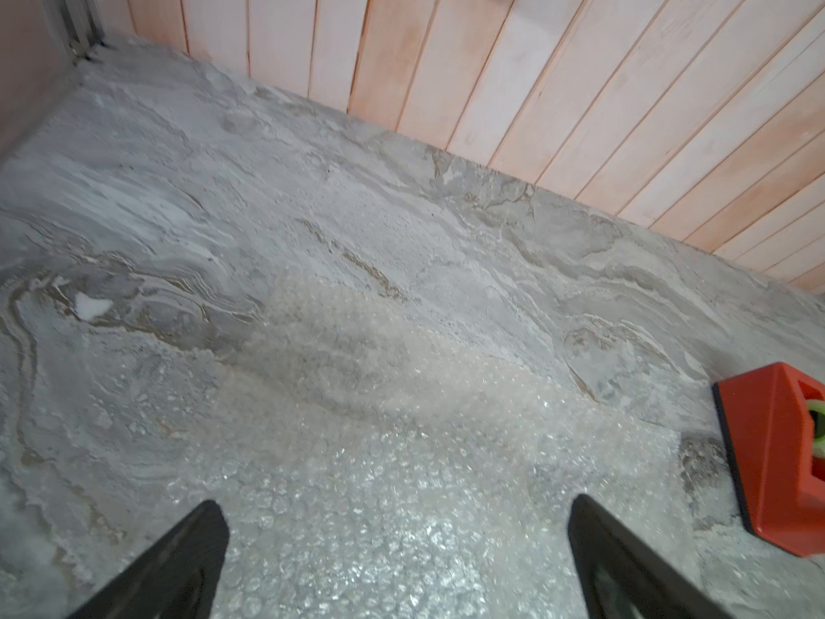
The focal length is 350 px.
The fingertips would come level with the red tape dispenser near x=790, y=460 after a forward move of 15.6 cm.
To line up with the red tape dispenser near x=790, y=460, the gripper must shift right.
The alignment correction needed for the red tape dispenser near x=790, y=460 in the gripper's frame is 34.7 cm right and 15.5 cm down.
